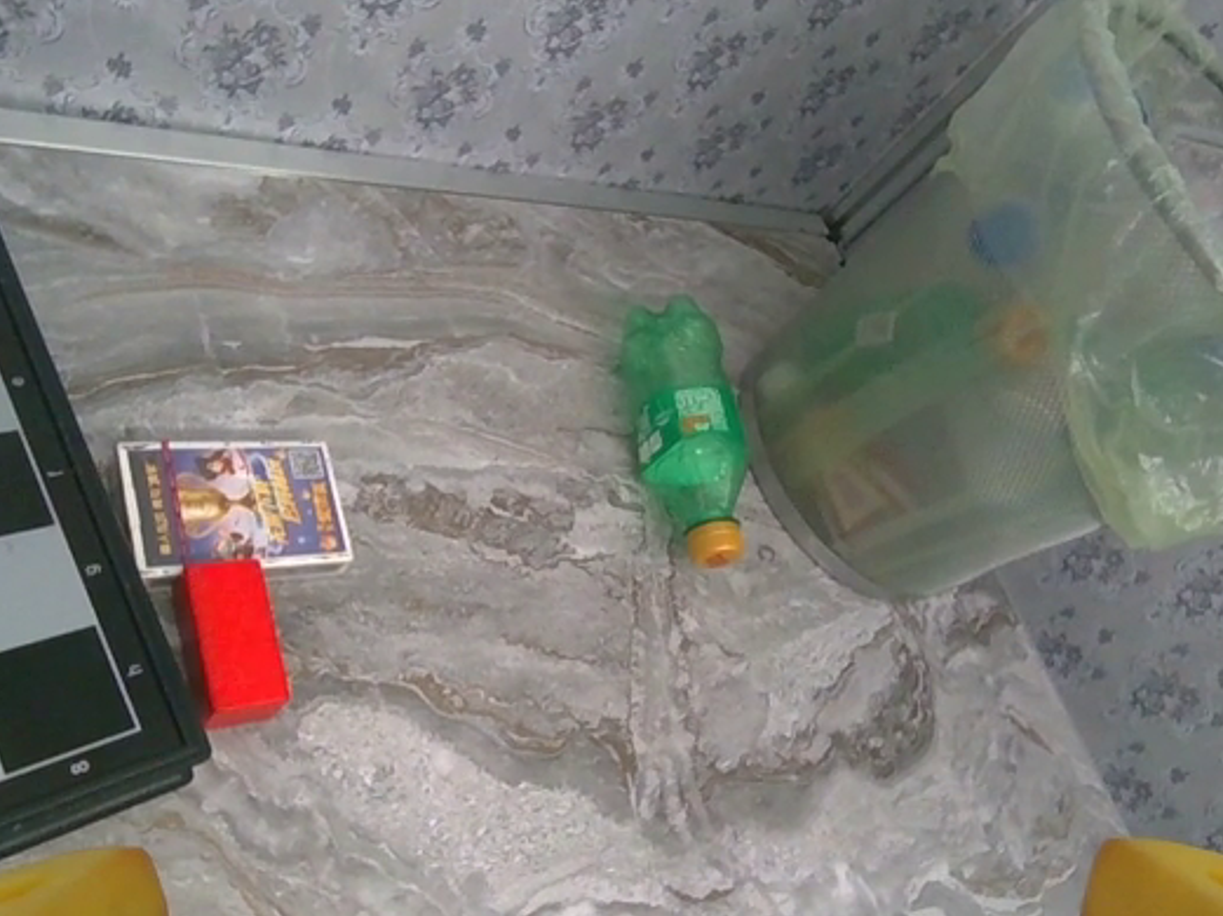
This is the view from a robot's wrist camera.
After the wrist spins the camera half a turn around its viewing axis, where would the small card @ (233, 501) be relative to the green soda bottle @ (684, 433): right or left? Right
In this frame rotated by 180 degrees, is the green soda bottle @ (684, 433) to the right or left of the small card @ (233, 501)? Left
